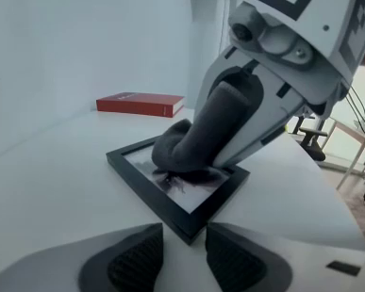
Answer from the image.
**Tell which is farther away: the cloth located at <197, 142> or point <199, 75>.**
Point <199, 75>

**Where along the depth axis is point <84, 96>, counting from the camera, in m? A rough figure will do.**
Around 0.38 m

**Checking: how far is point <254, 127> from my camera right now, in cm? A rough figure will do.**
Around 11 cm

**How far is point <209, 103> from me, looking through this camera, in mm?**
Around 125 mm

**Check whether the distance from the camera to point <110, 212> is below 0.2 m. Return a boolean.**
True

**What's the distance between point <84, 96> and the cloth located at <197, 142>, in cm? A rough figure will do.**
Around 43 cm

